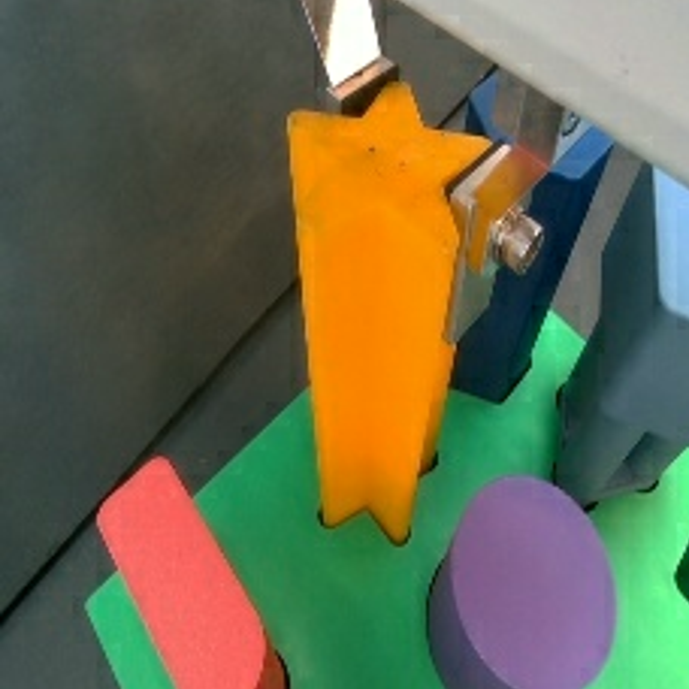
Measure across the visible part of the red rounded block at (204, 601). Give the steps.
Real span: about 2.7 cm
Edges: (149, 631), (240, 583)
Apparent span = sqrt((240 - 149)^2 + (631 - 583)^2) = 103 px
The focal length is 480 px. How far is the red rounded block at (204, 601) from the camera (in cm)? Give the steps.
Distance from the camera = focal length * real span / apparent span = 480 * 2.7 / 103 = 12.6 cm
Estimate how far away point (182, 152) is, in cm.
26.4
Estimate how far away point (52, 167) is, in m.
0.23
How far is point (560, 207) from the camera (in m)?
0.15
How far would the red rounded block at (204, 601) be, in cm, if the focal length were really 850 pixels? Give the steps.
Distance from the camera = focal length * real span / apparent span = 850 * 2.7 / 103 = 22.3 cm
